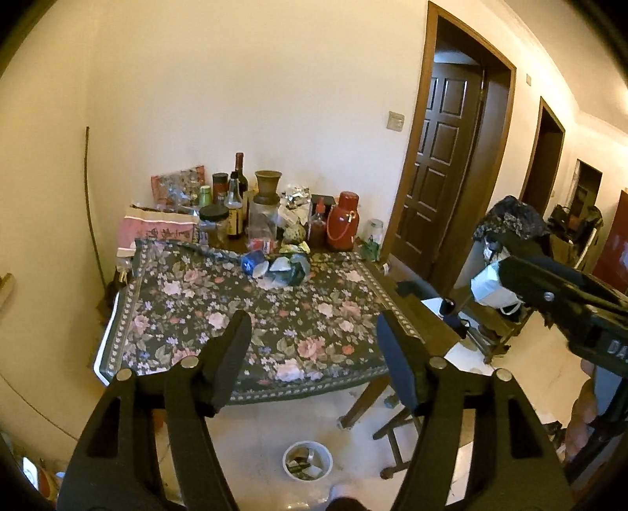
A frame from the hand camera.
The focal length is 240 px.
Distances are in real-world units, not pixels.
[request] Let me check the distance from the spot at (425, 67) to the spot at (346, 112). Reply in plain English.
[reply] Around 49.8 centimetres.
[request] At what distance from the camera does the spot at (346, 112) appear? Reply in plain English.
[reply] Close to 88.5 centimetres.
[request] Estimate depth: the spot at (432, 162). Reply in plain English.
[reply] Its depth is about 172.0 centimetres.
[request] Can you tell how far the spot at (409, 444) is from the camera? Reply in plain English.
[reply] The camera is 81.4 centimetres from the spot at (409, 444).
